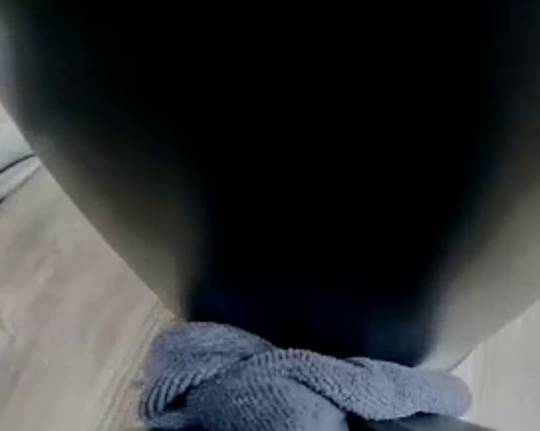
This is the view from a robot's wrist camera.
How far is the bunched blue cloth @ (290, 404) from where the picture was taken? Around 71 millimetres.
Let me know the depth of pixel (137, 338). Around 178 millimetres.
What's the camera's distance to pixel (404, 430)? Around 65 millimetres.
